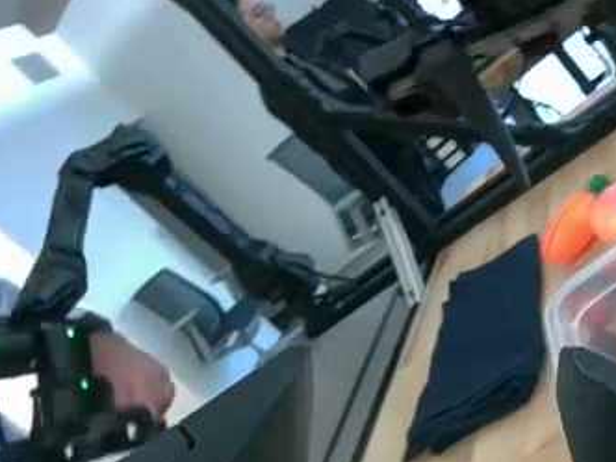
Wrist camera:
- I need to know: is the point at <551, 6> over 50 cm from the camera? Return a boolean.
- False
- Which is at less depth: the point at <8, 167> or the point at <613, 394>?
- The point at <613, 394>
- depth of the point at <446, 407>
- 46.2 cm
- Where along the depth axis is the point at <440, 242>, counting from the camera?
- 82.3 cm
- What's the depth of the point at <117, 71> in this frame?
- 474.5 cm
